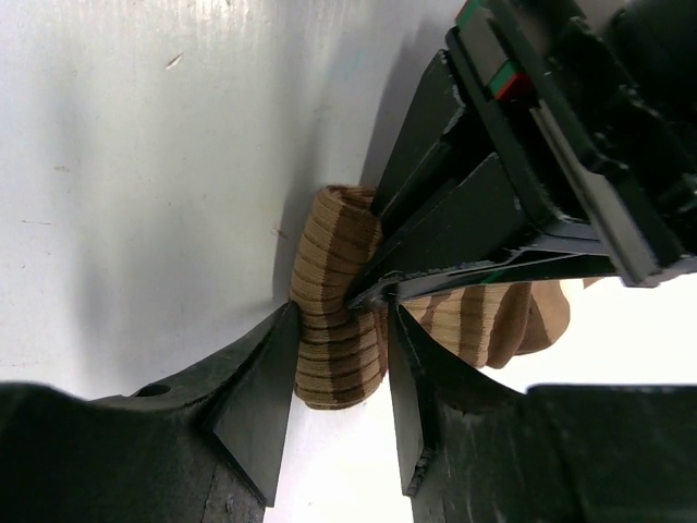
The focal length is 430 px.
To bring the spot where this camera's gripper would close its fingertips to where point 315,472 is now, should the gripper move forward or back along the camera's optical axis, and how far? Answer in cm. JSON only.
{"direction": "forward", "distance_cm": 5.4}

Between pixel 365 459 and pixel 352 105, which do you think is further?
pixel 365 459

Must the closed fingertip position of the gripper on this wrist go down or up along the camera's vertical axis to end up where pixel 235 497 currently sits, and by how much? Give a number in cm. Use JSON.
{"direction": "down", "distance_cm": 2.5}

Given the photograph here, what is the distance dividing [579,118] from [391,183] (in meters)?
0.059

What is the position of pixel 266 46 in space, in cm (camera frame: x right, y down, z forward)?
(-2.5, -5.9, 11.9)

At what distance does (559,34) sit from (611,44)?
0.033ft

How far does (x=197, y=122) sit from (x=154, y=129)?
0.45 inches

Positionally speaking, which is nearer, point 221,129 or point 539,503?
point 539,503

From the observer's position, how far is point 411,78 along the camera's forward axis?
145 millimetres

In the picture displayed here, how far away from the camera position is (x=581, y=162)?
2.95 inches

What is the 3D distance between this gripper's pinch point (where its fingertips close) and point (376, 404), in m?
0.077

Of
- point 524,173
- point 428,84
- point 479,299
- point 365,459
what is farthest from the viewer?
point 365,459

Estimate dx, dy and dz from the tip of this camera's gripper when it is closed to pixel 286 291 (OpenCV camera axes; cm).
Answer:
(-2.0, -0.7, 0.5)

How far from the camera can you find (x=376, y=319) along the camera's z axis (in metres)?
0.158

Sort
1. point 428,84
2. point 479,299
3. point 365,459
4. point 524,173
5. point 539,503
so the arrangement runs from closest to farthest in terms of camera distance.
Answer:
1. point 539,503
2. point 524,173
3. point 428,84
4. point 479,299
5. point 365,459

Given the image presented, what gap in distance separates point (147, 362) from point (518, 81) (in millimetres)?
134

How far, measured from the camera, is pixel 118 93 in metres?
0.106

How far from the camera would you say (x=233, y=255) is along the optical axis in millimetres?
138

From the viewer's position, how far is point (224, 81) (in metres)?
0.117

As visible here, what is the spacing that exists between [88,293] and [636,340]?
1.211 feet

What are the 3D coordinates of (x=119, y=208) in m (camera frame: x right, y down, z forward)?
(-0.065, -0.014, 0.116)

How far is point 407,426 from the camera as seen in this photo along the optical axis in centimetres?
8.6

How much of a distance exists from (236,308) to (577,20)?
12.4cm

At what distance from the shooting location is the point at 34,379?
0.123 meters

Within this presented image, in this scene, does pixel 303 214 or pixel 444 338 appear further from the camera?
pixel 444 338

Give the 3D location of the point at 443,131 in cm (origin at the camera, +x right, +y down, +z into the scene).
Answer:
(2.1, -3.1, 10.5)

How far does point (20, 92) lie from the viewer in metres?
0.097
